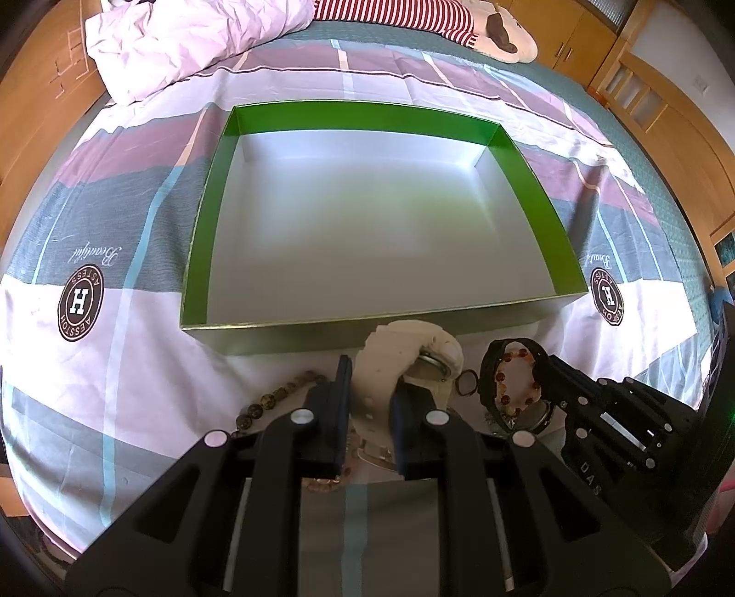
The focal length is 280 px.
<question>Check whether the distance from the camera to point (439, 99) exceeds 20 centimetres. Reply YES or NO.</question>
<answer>YES</answer>
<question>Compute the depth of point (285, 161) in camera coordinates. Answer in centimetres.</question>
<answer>~26.6 centimetres</answer>
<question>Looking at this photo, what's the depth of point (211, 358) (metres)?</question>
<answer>~0.182 metres</answer>
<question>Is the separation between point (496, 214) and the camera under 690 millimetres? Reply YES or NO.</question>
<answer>YES</answer>
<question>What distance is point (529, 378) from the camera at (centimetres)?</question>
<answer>~21.4 centimetres</answer>
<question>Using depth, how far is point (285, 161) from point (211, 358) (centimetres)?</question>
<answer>~20.6 centimetres</answer>
